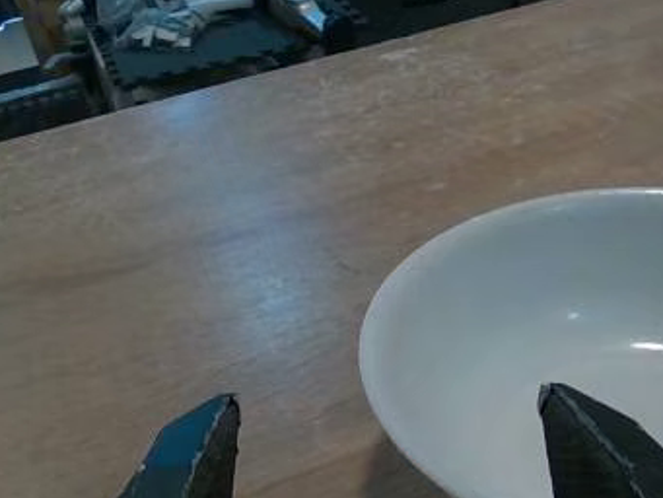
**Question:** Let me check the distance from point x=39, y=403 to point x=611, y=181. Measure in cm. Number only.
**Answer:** 26.0

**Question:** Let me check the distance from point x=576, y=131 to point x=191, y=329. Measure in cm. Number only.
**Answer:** 23.5

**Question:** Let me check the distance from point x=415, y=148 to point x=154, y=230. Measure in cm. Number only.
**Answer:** 14.7

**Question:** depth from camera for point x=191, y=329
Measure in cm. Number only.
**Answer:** 31.9

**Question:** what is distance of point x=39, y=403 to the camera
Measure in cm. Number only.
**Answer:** 29.0

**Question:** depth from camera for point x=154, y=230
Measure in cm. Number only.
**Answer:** 40.6

